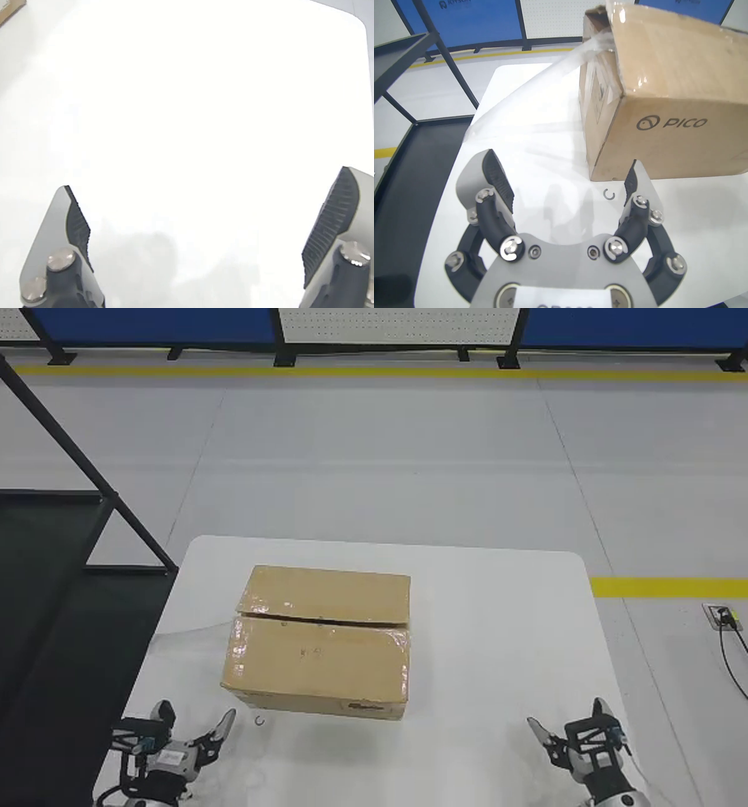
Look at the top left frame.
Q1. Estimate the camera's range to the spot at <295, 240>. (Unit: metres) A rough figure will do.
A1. Around 0.22 m.

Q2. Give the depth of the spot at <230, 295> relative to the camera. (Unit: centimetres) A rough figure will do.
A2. Around 19 cm.

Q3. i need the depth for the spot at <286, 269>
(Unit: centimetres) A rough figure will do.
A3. Around 20 cm.

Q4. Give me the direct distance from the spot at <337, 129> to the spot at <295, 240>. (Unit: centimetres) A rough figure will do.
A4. Around 14 cm.

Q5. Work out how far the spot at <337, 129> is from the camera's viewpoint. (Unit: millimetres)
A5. Around 272 mm.

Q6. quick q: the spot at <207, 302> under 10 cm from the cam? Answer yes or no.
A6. No.

